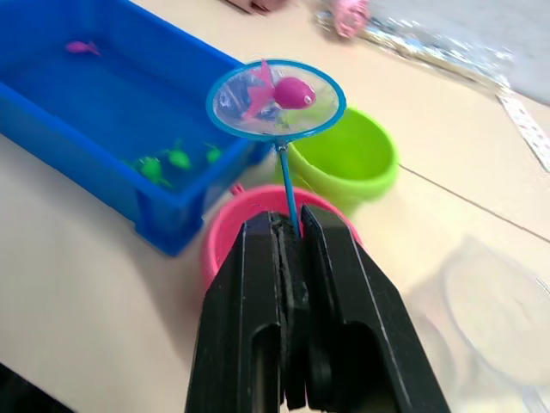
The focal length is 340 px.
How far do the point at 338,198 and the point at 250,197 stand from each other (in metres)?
0.081

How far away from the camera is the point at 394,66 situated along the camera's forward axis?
2.081 ft

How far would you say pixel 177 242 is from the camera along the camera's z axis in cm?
29.0

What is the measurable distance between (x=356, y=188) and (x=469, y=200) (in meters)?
0.269

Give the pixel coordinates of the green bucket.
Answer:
[348, 161]

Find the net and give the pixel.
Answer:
[276, 99]

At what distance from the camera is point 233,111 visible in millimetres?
188

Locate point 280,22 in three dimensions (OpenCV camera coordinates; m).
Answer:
(0.009, -0.338, 0.625)

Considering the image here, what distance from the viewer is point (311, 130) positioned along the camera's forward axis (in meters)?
0.173

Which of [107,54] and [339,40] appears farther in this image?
[339,40]

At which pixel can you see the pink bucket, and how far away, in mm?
(224, 224), 239 mm

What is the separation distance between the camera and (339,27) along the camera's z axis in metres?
0.592

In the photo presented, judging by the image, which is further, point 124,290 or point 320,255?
point 124,290

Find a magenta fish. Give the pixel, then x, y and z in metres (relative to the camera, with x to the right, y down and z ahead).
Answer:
[293, 92], at (0.010, -0.063, 0.192)

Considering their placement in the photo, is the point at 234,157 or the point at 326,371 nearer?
the point at 326,371

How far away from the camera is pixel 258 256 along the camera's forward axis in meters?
0.067

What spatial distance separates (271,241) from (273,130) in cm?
11.5

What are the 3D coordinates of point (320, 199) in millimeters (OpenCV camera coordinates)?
(35, -3, 262)

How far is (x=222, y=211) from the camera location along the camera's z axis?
0.238 meters

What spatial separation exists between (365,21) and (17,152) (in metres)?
0.567

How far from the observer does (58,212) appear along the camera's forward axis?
294 mm
